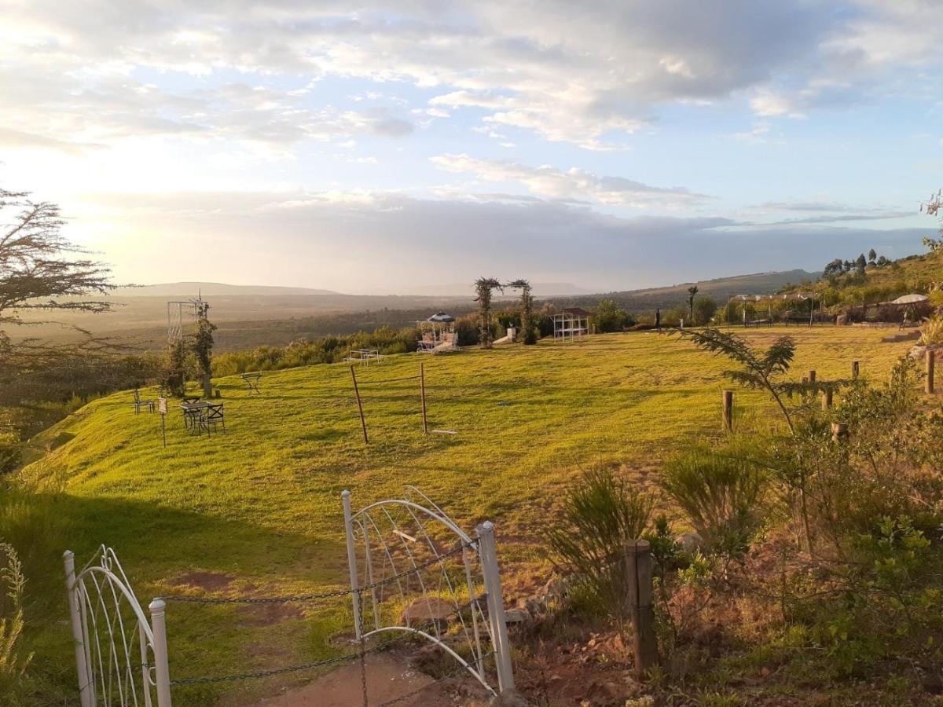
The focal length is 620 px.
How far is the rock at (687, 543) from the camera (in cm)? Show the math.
Edges: (676, 540), (702, 540)
Real size ≈ 22.5 cm
Size in pixels = 702 − 676 = 26 px
Distance = focal length × real size / size in pixels = 620 × 22.5 / 26 = 536.5 cm
